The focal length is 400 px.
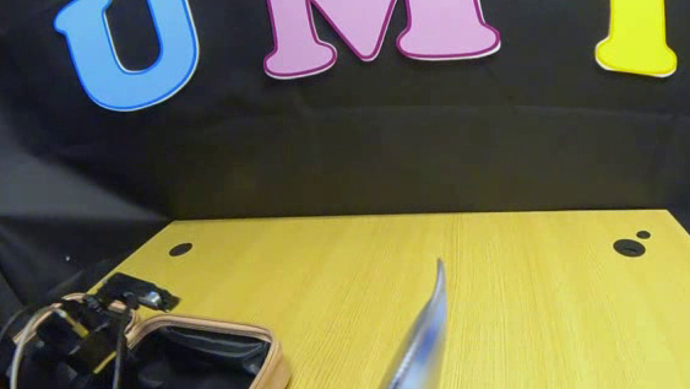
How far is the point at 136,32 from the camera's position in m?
0.566

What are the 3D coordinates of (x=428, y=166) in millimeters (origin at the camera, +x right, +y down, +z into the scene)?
(140, -56, 655)

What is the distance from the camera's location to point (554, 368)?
33.6 centimetres

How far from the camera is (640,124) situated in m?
0.512

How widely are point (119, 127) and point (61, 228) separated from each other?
1.193 ft

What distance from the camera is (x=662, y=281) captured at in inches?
16.37

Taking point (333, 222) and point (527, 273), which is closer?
point (527, 273)

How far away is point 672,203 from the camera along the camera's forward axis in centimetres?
57.1

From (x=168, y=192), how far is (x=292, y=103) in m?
0.375

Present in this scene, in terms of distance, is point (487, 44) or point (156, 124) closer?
point (487, 44)

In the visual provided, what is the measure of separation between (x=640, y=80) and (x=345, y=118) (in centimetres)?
49.3

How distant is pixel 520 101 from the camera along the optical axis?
0.550 meters

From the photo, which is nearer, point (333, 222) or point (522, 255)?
point (522, 255)

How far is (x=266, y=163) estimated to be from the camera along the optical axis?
2.321 feet

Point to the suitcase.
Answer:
(246, 379)

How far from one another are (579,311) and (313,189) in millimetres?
503

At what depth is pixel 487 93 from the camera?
556 mm

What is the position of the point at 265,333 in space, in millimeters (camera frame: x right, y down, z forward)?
(-89, 168, 397)
